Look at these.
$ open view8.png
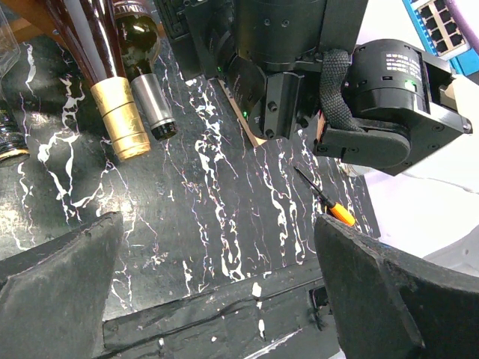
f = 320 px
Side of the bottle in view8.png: left.
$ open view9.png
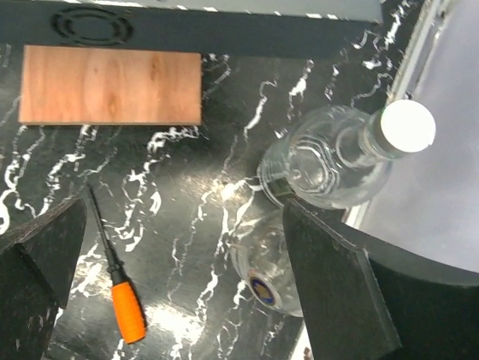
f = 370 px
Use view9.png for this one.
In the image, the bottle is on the right.
